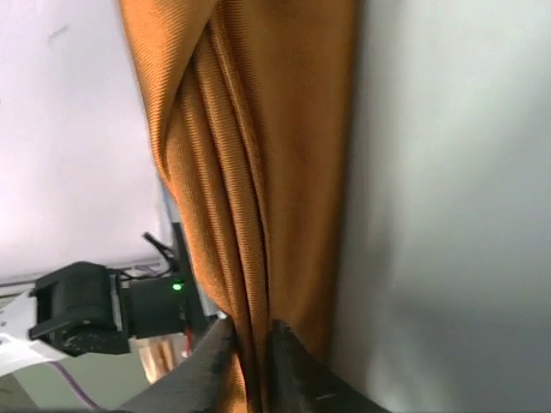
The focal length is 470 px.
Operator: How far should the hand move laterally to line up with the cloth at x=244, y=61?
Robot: left by 0.2 centimeters
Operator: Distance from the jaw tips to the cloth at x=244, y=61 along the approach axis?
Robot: about 4.0 centimeters
